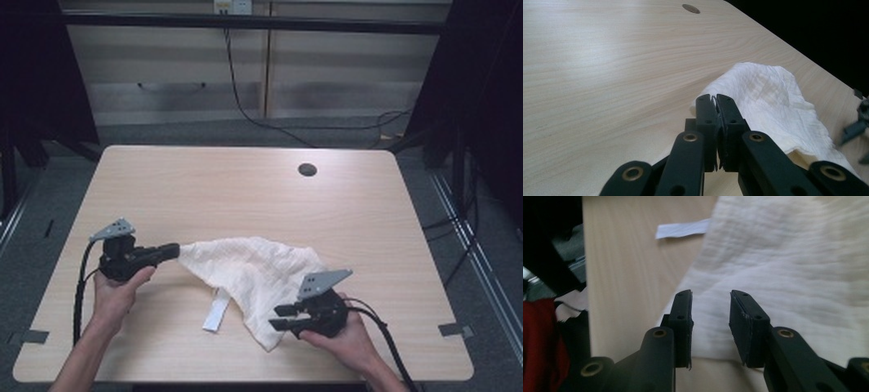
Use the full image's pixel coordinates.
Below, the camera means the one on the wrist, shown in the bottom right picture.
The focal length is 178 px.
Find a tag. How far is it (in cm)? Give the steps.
Pixel: (682, 229)
Endpoints: (656, 233), (706, 226)
Size in the image = sqrt((706 - 656)^2 + (233 - 226)^2) = 50 px
Actual size: about 5.7 cm
Distance from the camera = focal length * actual size / size in the image = 178 * 5.7 / 50 = 20.3 cm
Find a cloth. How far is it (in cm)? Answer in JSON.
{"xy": [788, 265], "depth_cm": 14.8}
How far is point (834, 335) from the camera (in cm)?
11.4
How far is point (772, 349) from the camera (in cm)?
6.4
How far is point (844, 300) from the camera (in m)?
0.12
